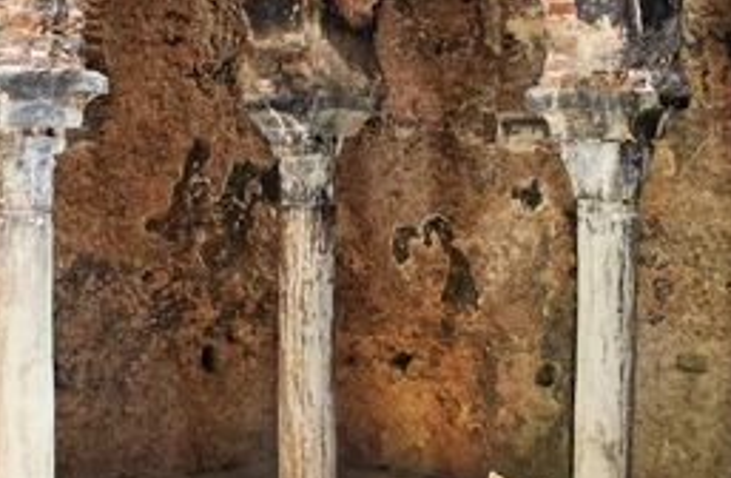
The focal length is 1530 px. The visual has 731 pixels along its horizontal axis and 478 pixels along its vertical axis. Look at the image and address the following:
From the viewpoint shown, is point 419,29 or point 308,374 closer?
point 308,374

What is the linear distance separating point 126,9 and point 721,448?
4.02m

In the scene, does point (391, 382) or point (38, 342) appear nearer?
point (38, 342)

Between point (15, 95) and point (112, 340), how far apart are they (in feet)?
10.1

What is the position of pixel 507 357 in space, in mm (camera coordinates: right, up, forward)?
(818, -676, 8881)

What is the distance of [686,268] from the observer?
26.7 ft

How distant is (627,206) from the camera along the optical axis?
20.9 ft

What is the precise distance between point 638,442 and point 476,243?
146 cm

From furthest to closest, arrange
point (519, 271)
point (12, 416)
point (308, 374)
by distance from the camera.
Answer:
point (519, 271), point (308, 374), point (12, 416)

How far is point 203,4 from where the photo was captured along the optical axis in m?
8.93

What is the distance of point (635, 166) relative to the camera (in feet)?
20.9

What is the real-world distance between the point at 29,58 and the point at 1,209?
61cm

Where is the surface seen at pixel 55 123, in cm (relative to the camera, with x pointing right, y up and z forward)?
(-124, 46, 606)

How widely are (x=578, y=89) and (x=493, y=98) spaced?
248cm

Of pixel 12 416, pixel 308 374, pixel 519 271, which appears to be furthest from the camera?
pixel 519 271

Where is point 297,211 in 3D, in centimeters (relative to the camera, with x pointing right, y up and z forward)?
(-32, 13, 723)

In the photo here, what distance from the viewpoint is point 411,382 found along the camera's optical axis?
9.35 metres

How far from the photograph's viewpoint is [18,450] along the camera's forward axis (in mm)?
6014

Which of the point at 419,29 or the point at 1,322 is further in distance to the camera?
the point at 419,29

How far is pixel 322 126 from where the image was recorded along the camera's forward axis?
7166mm

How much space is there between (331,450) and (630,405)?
158 centimetres

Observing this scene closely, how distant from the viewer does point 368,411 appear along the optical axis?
9573mm

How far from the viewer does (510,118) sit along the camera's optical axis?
8654 mm
